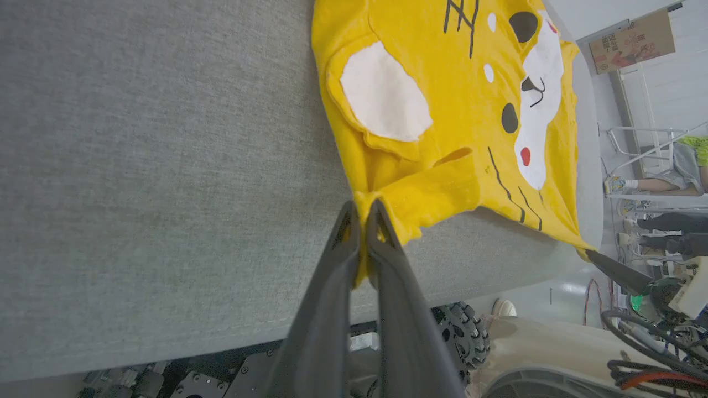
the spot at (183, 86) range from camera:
4.5 in.
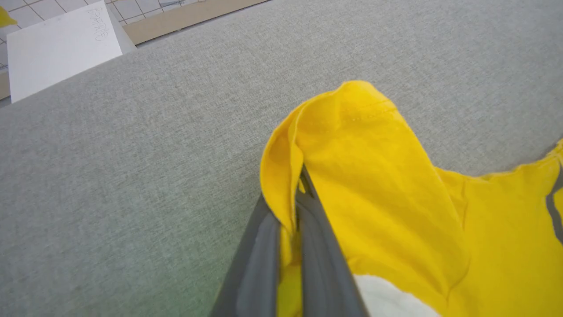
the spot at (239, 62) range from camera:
5.8 in.
